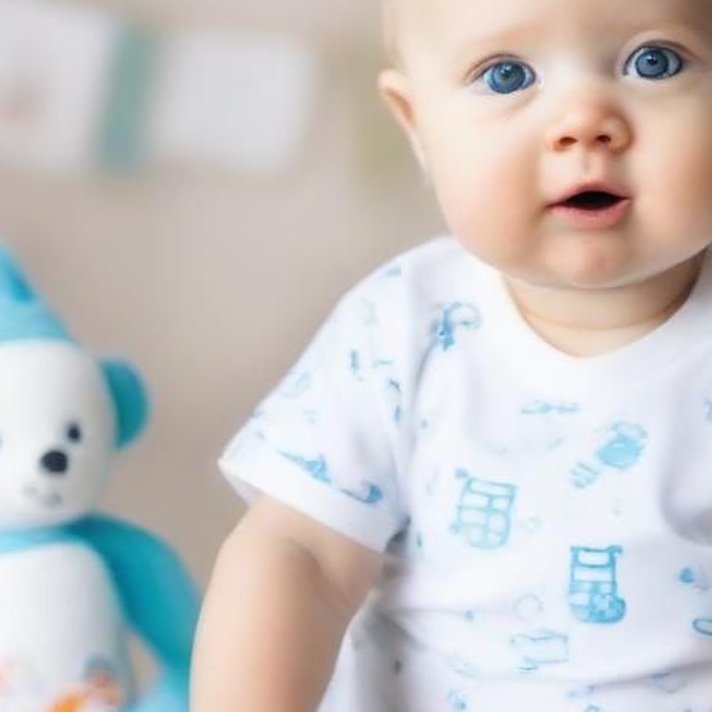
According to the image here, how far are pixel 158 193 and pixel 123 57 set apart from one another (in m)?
0.14

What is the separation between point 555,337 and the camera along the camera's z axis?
114cm

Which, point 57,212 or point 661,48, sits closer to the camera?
point 661,48

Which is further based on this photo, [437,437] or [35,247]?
[35,247]

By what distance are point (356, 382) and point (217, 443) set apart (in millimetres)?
1192

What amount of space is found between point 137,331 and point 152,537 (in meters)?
0.72

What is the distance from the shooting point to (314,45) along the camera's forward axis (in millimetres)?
2324

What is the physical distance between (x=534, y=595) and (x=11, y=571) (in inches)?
22.4

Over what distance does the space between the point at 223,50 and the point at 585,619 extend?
1333mm

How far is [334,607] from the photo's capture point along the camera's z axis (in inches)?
44.8

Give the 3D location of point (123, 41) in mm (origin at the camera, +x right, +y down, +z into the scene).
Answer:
(-223, -303, 2320)

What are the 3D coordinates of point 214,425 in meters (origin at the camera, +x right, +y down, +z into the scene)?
(-0.14, 0.07, 2.34)

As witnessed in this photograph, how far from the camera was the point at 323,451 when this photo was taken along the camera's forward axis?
1144mm

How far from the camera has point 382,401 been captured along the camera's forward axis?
1146 millimetres

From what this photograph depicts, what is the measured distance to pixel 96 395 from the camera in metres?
1.62

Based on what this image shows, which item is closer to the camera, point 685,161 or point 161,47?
point 685,161

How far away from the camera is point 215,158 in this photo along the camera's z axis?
2.33 m

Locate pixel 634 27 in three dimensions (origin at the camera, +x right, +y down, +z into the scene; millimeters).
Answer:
(122, -144, 1040)

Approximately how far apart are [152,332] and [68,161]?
19cm

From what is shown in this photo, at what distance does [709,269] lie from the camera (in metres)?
1.15

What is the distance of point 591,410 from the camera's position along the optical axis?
111cm
